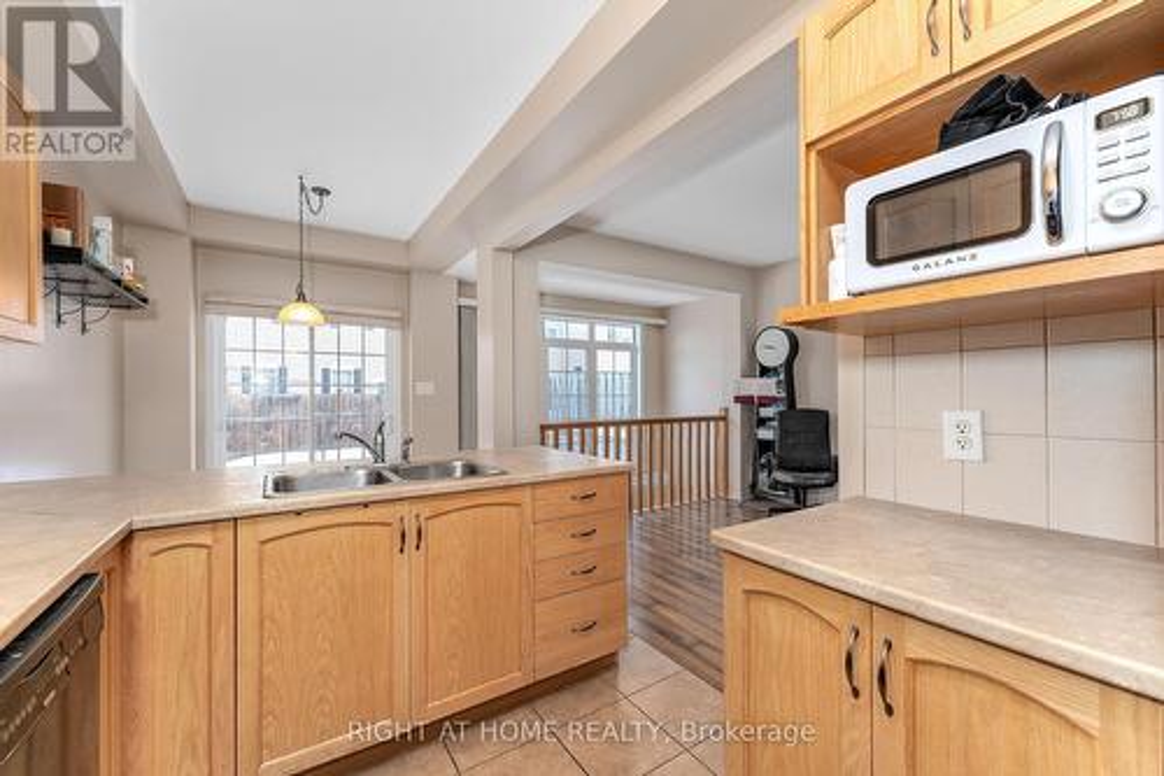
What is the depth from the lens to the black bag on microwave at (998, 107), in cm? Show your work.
Edges: (938, 137), (1044, 96)
Physical span parallel to the image plane ≈ 21.2 cm
Span in pixels = √((1044 − 938)² + (137 − 96)²) = 114 px
Focal length ≈ 490 px
Depth = focal length × physical span ÷ span in pixels = 490 × 21.2 ÷ 114 = 91.1 cm
